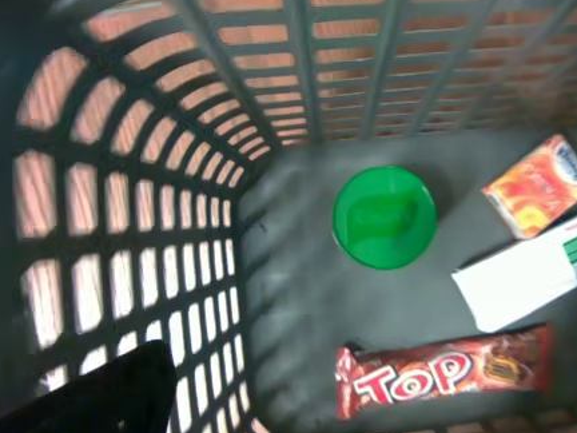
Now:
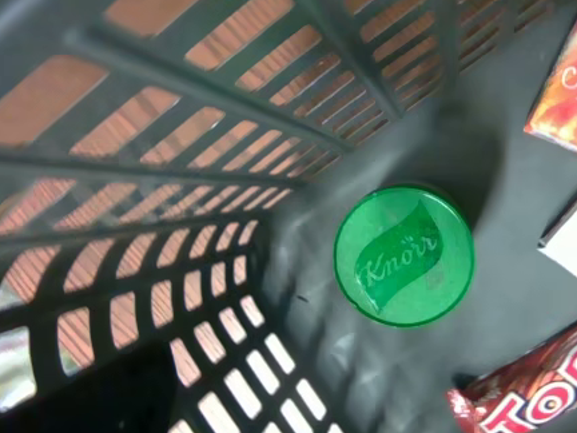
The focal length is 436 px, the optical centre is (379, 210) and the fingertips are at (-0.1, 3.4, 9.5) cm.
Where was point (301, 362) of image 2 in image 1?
[238, 274]
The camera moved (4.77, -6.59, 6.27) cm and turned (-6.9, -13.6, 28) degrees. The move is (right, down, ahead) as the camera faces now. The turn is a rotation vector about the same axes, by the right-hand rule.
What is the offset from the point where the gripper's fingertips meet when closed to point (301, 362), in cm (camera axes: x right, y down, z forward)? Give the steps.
Same point in image 1: (238, 274)
Lens distortion: small
Corrected for the turn = (238, 274) rotated by (6.9, 13.6, -28) degrees = (375, 253)
Shift in y = 253 − 362 = -109 px
Pixels from centre = 253 − 210 = 43 px
Depth = (focal length × move down − pixels from centre × move ahead) ÷ shift = (436 × (-6.59) − 43 × 6.27) ÷ (-109) = (-2873.24 − 269.61) ÷ (-109) = -3142.85 ÷ (-109) = 28.8 cm
Right of the camera ≈ -5.2 cm
Down from the camera ≈ 10.2 cm
From the fingertips = (right, down, depth) − fingertips = (-5.2, 10.2, 28.8) − (-0.1, 3.4, 9.5) = (-5.1, 6.8, 19.3) cm
If I closed now, would that point be between the fingertips? no
